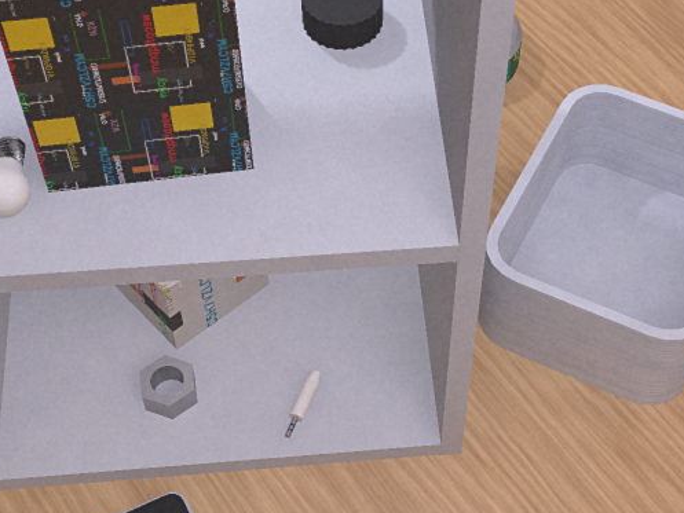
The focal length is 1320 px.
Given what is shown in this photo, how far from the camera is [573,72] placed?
1008mm

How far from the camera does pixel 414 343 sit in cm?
85.1

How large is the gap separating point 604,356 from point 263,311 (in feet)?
0.73

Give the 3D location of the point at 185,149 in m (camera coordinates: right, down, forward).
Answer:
(-0.076, -0.052, 0.651)

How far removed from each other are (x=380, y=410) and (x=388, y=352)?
0.140 feet

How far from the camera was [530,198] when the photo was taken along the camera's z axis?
873 mm

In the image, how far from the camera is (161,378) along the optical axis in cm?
83.4

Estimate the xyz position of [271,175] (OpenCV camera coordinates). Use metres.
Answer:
(-0.035, -0.041, 0.669)

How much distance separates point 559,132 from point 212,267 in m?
0.33

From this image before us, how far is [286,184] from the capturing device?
66.5 centimetres

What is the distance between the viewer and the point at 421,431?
2.667ft

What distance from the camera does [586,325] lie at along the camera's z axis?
2.615 ft

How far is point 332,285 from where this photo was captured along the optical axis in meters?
0.88

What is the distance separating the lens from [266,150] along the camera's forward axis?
678 mm

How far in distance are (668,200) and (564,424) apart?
0.654 ft

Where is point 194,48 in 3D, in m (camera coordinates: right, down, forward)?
(-0.066, -0.093, 0.598)
